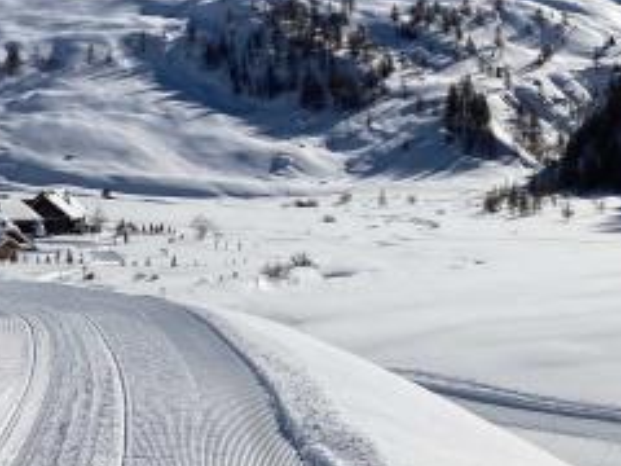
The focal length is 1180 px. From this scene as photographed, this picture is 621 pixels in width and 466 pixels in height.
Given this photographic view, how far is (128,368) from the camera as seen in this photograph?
15.4m

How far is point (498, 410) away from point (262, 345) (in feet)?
13.1

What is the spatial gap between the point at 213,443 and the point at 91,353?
7.10m

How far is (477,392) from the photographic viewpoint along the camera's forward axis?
1700 cm

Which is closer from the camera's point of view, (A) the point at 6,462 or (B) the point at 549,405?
(A) the point at 6,462

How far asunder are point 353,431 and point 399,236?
2253 inches

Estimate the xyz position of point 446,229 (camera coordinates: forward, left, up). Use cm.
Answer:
(7469, -839, 28)

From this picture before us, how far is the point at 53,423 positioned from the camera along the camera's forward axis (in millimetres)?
11232

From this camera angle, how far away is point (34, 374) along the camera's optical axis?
1480 centimetres

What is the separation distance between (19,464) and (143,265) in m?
46.5

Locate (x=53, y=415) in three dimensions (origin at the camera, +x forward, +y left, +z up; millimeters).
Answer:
(11694, 2573, -1822)

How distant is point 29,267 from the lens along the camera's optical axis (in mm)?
57494

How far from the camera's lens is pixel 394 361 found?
20320mm

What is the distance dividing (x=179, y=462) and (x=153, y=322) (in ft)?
41.6

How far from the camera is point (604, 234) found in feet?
207

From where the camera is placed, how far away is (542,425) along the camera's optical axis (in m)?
14.6

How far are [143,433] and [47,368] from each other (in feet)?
16.1

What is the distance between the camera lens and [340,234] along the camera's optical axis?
2936 inches

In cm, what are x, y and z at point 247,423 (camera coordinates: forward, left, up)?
(1147, 62, -183)
